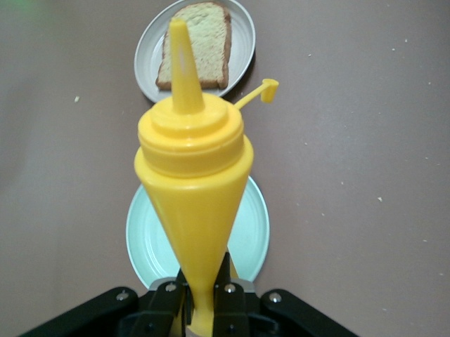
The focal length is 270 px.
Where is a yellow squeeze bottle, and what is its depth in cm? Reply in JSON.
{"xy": [194, 158], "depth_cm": 7.8}
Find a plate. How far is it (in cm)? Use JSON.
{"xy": [149, 50], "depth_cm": 44.3}
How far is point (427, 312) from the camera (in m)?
0.285
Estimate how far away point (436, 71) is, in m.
0.338
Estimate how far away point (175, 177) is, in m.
0.082
